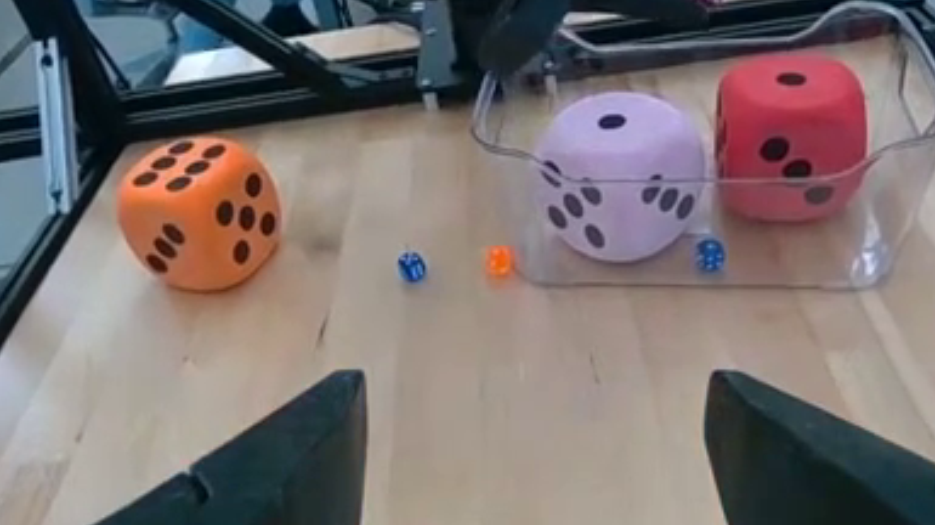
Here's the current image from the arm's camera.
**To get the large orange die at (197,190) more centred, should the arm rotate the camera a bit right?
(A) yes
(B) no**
(B)

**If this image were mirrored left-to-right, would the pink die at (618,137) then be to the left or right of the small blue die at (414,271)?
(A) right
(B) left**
(B)

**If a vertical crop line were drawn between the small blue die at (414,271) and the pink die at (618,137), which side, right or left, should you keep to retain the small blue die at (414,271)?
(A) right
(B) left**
(B)

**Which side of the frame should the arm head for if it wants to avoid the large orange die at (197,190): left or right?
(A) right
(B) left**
(A)

